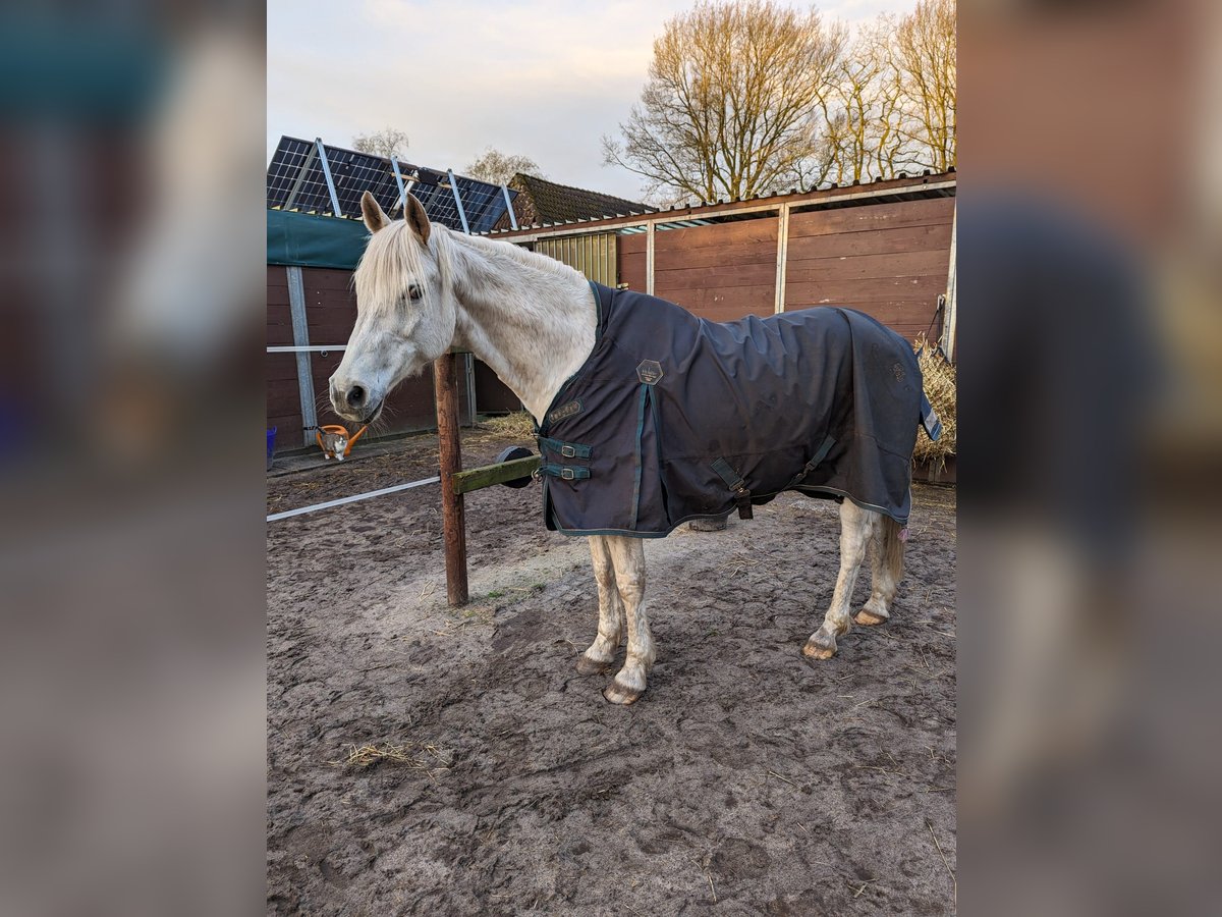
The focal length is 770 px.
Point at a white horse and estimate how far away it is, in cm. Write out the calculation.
Position in the image: (536, 363)
Opposite edges: (365, 216), (829, 656)
Span in pixels = sqrt((829 - 365)**2 + (656 - 216)**2) = 639 px
Real span ~ 224.2 cm
Distance from the camera = focal length * real span / span in pixels = 770 * 224.2 / 639 = 270.2 cm
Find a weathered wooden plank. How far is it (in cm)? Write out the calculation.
Position in the image: (447, 476)
Opposite edges: (445, 354), (457, 605)
Span in pixels = sqrt((457 - 445)**2 + (605 - 354)**2) = 251 px
Real span ~ 111.4 cm
Distance from the camera = focal length * real span / span in pixels = 770 * 111.4 / 251 = 341.7 cm
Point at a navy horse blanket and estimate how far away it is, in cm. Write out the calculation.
Position in the image: (728, 418)
Opposite edges: (538, 436), (923, 396)
Span in pixels = sqrt((923 - 538)**2 + (436 - 396)**2) = 387 px
Real span ~ 136.5 cm
Distance from the camera = focal length * real span / span in pixels = 770 * 136.5 / 387 = 271.6 cm
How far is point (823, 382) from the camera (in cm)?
279.3
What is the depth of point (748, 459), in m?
2.77
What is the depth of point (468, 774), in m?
2.47
